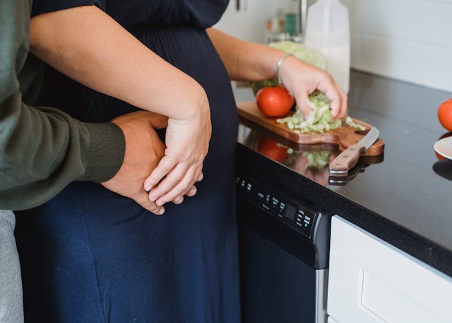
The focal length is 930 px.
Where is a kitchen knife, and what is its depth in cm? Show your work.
Position in the image: (352, 154)
Opposite edges: (330, 174), (378, 130)
Apparent size = √((378 − 330)² + (174 − 130)²) = 65 px
True size ≈ 11.4 cm
Depth = focal length × true size / apparent size = 930 × 11.4 / 65 = 163.1 cm
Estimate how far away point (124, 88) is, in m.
1.453
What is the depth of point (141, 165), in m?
1.534
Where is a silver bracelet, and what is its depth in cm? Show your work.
Position in the image: (279, 66)
Opposite edges: (277, 81), (285, 53)
Apparent size = √((285 − 277)² + (81 − 53)²) = 29 px
True size ≈ 5.8 cm
Depth = focal length × true size / apparent size = 930 × 5.8 / 29 = 186.0 cm
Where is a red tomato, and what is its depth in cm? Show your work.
Position in the image: (274, 101)
Opposite edges: (256, 98), (293, 103)
Apparent size = √((293 − 256)² + (103 − 98)²) = 37 px
True size ≈ 7.5 cm
Depth = focal length × true size / apparent size = 930 × 7.5 / 37 = 188.5 cm
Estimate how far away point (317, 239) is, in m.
1.607
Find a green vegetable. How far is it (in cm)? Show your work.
Position in the image: (298, 54)
Opposite edges: (250, 83), (314, 49)
Apparent size = √((314 − 250)² + (83 − 49)²) = 72 px
True size ≈ 15.6 cm
Depth = focal length × true size / apparent size = 930 × 15.6 / 72 = 201.5 cm
